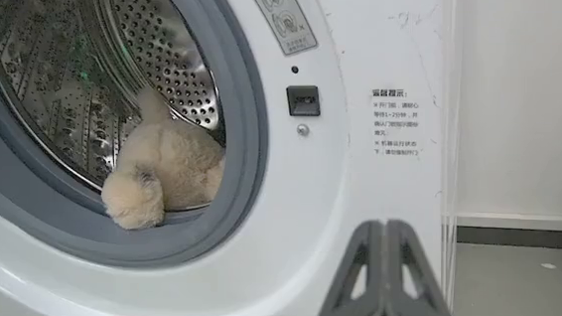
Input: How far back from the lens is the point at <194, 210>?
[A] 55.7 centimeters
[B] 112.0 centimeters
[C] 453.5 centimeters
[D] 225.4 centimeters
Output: A
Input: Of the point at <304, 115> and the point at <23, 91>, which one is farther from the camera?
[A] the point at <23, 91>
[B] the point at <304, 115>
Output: A
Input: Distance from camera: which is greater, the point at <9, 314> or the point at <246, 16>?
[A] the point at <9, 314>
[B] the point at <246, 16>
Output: A
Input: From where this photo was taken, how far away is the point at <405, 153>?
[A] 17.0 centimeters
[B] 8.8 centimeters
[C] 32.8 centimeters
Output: C
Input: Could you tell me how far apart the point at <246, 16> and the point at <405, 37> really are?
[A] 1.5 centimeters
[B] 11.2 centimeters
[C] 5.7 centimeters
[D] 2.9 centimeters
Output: B
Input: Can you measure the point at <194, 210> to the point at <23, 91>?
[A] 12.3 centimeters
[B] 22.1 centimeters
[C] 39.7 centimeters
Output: B
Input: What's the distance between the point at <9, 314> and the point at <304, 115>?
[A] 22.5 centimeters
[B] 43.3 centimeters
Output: B
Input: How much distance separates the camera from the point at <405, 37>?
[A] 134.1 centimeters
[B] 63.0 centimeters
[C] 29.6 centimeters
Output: C
